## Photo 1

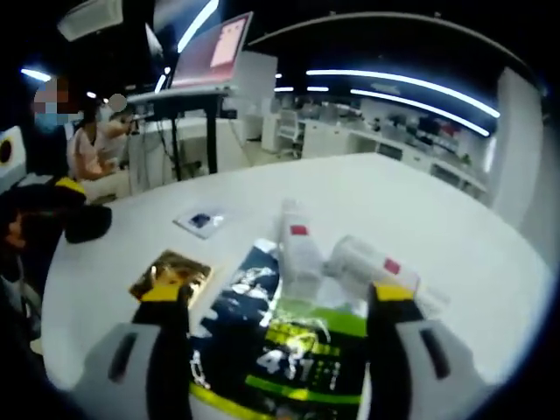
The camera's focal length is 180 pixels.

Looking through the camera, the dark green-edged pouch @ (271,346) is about 9 cm away.
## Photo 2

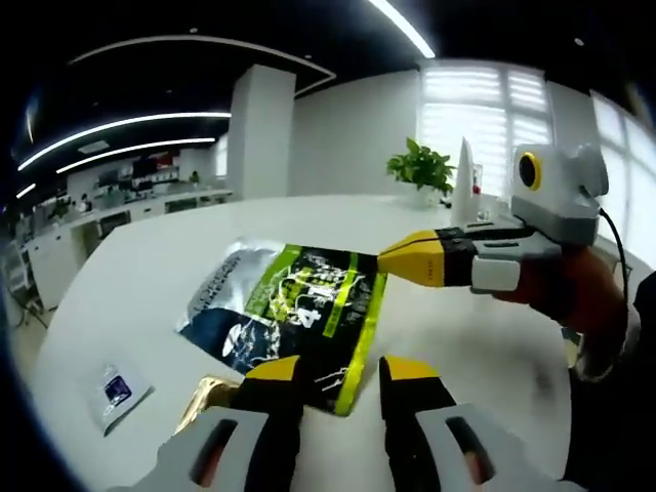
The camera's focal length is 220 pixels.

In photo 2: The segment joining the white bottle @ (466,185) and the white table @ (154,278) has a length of 43 cm.
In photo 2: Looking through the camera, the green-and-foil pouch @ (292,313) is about 15 cm away.
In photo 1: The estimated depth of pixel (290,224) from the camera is 17 cm.
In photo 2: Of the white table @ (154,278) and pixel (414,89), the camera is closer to the white table @ (154,278).
